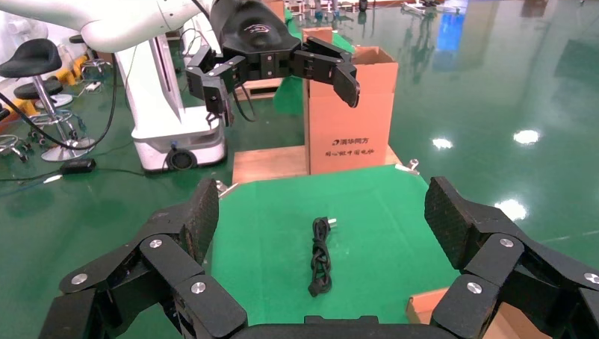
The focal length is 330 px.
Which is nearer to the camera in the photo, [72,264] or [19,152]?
[72,264]

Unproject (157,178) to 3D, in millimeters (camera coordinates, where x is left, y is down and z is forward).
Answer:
(1000, 61, 2294)

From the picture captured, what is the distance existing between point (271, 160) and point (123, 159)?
1.182 metres

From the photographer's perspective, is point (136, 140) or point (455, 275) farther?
point (136, 140)

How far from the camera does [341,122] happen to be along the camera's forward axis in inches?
61.75

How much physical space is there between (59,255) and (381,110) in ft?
5.995

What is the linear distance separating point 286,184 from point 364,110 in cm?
75.5

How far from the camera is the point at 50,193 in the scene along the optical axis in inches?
86.41

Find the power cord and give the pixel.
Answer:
[320, 256]

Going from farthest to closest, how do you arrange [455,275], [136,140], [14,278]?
[136,140], [14,278], [455,275]

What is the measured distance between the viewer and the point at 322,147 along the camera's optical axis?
163.6 centimetres

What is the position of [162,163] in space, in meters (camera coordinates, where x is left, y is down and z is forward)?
(0.964, -0.039, 2.297)

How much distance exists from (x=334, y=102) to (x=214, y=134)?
3.582 feet

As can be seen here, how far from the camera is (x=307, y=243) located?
75.8 centimetres

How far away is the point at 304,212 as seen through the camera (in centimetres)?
84.9

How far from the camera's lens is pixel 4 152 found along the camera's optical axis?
265.9cm

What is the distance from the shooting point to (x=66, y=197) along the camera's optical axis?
2.146 meters

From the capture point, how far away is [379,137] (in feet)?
5.361
